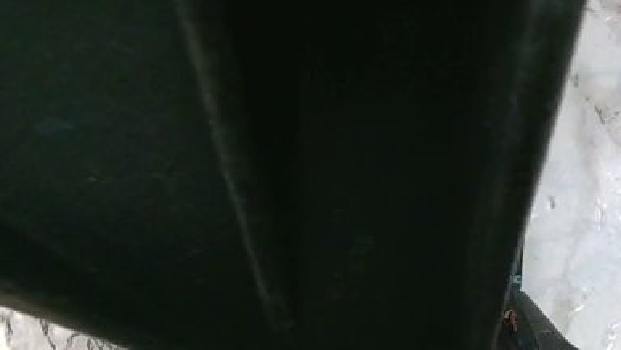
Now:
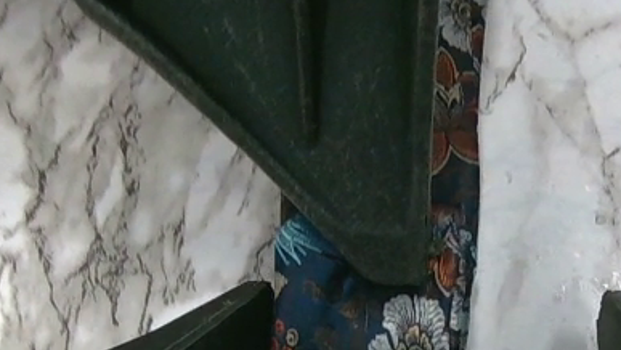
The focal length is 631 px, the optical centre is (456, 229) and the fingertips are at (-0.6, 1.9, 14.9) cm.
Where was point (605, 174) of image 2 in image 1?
out of view
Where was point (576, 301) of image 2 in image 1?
out of view
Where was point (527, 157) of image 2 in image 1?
[573, 175]
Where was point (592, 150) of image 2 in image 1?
out of view
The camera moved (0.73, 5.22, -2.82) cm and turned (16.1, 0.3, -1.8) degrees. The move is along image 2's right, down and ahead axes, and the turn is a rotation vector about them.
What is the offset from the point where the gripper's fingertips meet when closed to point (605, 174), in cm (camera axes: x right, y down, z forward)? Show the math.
In image 1: out of view, so can't triangulate
Estimated depth ~ 18.0 cm
Right of the camera = (x - centre x) * depth / focal length = (605 - 456) * 18.0 / 631 = 4.3 cm
Down from the camera = (y - centre y) * depth / focal length = (174 - 229) * 18.0 / 631 = -1.6 cm
From the fingertips = (right, down, depth) - fingertips = (4.3, -1.6, 18.0) - (-0.6, 1.9, 14.9) = (4.9, -3.5, 3.1) cm
Is that point where the fingertips would close? no
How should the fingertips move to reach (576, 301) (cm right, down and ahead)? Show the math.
In image 1: out of view, so can't triangulate
Estimated depth ~ 16.8 cm
Right of the camera = (x - centre x) * depth / focal length = (576 - 456) * 16.8 / 631 = 3.2 cm
Down from the camera = (y - centre y) * depth / focal length = (301 - 229) * 16.8 / 631 = 1.9 cm
From the fingertips = (right, down, depth) - fingertips = (3.2, 1.9, 16.8) - (-0.6, 1.9, 14.9) = (3.8, 0.0, 1.9) cm
Is that point where the fingertips would close? maybe
